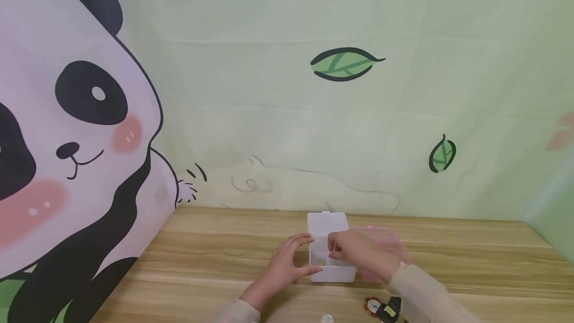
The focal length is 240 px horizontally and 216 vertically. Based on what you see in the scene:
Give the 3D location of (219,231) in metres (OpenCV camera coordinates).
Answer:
(-0.179, 0.209, 0.638)

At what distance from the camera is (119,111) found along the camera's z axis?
18.05 inches

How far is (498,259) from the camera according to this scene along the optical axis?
547 millimetres

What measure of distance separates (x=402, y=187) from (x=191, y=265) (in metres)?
0.565

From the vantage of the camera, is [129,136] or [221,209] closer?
[129,136]

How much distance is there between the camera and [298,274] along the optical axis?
450mm

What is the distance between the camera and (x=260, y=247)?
590mm

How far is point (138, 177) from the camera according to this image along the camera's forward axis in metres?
0.545

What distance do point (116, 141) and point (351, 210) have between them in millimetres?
595

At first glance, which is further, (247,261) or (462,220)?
(462,220)

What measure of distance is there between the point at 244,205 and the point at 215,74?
408 millimetres

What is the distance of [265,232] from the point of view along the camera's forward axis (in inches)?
25.00

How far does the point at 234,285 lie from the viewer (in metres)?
0.502

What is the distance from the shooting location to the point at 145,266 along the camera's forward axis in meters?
0.557

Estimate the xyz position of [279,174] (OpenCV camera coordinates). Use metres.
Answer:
(-0.019, 0.037, 0.631)

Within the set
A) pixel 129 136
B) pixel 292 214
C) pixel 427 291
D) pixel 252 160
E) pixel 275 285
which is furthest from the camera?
pixel 292 214

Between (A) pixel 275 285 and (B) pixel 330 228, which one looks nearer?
(A) pixel 275 285

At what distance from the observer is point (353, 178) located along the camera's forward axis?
2.044 feet

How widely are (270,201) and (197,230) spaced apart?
213 mm

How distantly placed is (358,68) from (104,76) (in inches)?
18.09

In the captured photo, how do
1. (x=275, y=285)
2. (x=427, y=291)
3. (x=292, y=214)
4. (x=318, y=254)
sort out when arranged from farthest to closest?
1. (x=292, y=214)
2. (x=318, y=254)
3. (x=275, y=285)
4. (x=427, y=291)

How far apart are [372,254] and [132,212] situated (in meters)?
0.494

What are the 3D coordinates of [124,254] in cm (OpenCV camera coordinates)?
(-34.4, 21.8, 51.1)
